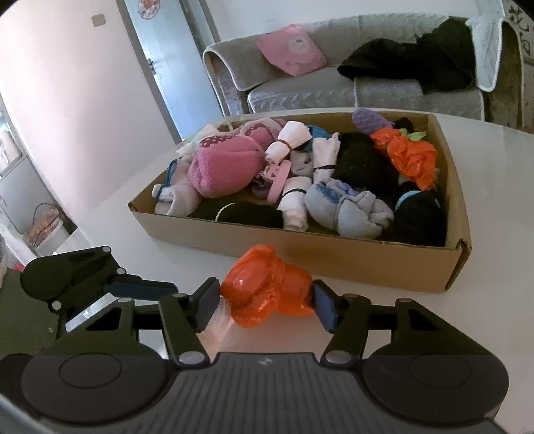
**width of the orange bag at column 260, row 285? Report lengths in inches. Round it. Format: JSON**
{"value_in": 2}

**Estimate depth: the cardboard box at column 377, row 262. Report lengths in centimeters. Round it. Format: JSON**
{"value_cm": 14}

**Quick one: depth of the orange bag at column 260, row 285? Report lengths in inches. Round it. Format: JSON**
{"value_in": 5}

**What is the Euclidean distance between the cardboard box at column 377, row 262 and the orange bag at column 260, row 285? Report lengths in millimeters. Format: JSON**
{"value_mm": 72}

